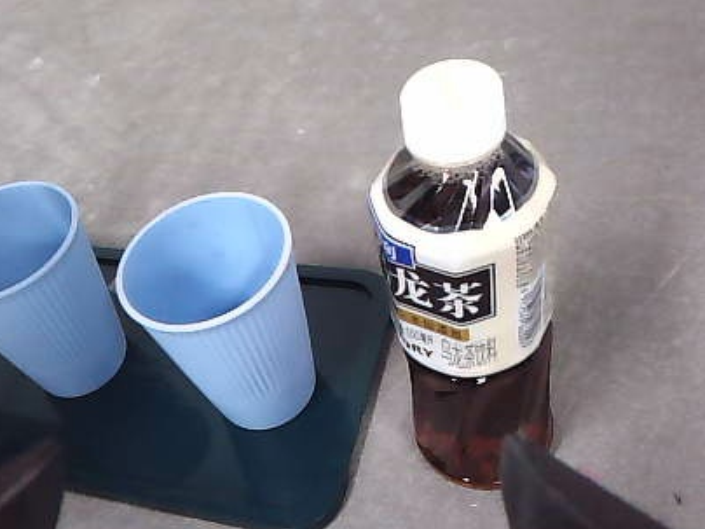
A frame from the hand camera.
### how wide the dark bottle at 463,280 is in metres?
0.05

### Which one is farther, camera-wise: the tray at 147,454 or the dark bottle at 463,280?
tray

